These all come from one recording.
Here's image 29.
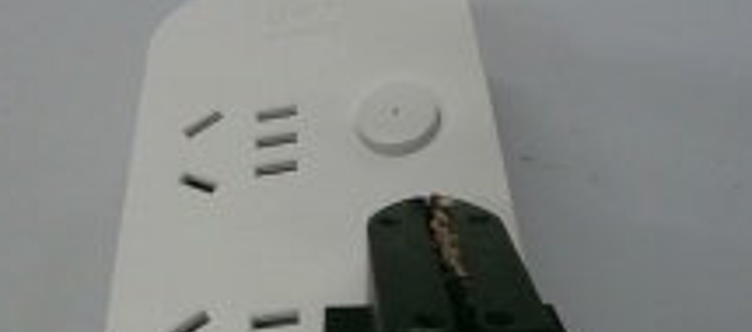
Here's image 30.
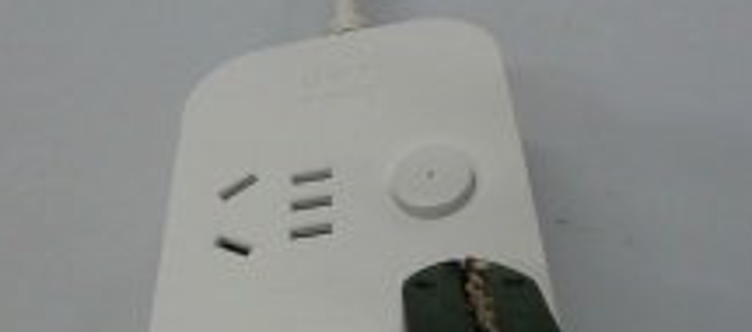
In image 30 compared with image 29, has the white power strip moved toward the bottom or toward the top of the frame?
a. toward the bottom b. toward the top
a
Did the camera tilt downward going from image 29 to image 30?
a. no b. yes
a
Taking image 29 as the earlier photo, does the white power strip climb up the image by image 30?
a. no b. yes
a
